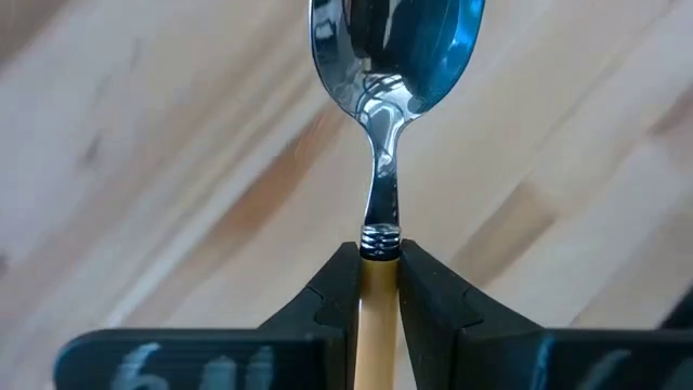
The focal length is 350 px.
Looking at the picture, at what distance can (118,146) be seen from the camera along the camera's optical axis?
134 mm

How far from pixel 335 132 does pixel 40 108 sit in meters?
0.109

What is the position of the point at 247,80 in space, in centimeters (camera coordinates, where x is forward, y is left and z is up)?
(14.1, 4.1, 4.7)

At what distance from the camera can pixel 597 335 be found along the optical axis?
0.118 feet

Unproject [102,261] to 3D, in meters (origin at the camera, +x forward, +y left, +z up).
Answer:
(0.138, 0.098, -0.025)

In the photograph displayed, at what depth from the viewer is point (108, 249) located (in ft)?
0.453

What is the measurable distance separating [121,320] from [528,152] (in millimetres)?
199

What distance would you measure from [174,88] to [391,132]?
0.093 metres

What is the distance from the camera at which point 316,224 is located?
0.155 meters

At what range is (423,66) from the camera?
0.292ft

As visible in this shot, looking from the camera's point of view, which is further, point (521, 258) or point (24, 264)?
point (521, 258)

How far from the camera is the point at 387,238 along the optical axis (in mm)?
94

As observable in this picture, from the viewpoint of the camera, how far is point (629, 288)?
7.89 inches

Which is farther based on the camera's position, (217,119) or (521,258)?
(521,258)

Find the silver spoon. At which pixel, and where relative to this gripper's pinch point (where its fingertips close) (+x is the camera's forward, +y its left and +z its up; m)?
[392,65], offset (-0.021, -0.001, 0.053)

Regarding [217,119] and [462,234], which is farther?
[462,234]

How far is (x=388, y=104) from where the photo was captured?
0.090 meters

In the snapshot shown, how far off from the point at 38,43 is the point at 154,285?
0.098 metres
